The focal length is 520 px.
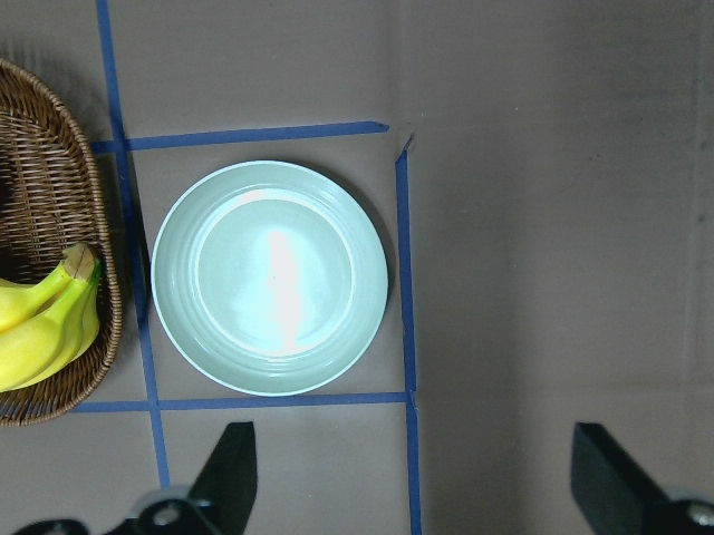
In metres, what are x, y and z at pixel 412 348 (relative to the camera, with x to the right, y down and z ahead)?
(0.040, 0.072, 0.460)

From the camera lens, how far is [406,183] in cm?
43.3

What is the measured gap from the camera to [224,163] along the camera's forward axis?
436 mm

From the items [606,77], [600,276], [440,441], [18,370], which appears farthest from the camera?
[440,441]

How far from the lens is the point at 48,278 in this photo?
0.388 m

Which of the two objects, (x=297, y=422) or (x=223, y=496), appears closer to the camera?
(x=223, y=496)

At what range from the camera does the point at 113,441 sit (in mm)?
492

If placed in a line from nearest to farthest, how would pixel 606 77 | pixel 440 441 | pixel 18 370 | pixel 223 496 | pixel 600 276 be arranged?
pixel 223 496
pixel 18 370
pixel 606 77
pixel 600 276
pixel 440 441

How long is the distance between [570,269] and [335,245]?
0.200 m

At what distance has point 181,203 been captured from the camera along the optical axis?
42.0 cm

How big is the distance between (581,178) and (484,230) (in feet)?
0.290

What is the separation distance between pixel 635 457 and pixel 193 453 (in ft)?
1.339

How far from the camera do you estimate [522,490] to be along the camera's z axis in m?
0.482

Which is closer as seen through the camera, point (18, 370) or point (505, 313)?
point (18, 370)

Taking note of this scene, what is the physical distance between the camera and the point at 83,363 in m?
0.443

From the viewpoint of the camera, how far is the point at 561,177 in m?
0.427

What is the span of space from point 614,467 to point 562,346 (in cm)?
35.8

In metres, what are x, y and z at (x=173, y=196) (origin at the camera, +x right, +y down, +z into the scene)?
(-0.164, -0.060, 0.444)

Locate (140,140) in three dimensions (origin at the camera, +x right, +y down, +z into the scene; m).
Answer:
(-0.190, -0.106, 0.436)

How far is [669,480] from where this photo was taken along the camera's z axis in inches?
18.74

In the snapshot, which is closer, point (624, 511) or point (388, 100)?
point (624, 511)

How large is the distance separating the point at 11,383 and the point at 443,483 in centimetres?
36.6

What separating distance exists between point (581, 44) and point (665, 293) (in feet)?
0.719
